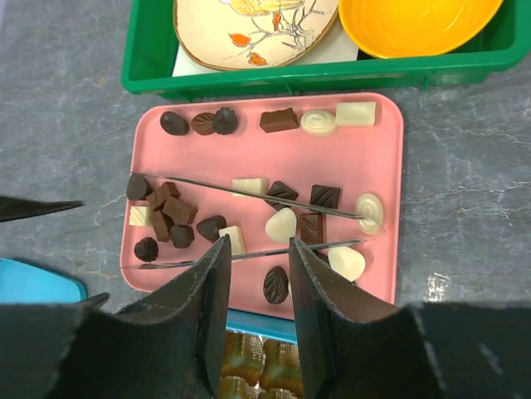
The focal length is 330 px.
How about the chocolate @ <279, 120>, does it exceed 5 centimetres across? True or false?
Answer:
false
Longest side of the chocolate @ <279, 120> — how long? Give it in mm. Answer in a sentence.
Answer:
Along its longest axis, the chocolate @ <279, 120> measures 38 millimetres.
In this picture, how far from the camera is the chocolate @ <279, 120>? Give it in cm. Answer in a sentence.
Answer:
The chocolate @ <279, 120> has a depth from the camera of 32.7 centimetres.
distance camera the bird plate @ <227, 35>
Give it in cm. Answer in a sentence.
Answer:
The z-distance from the camera to the bird plate @ <227, 35> is 35.6 centimetres.
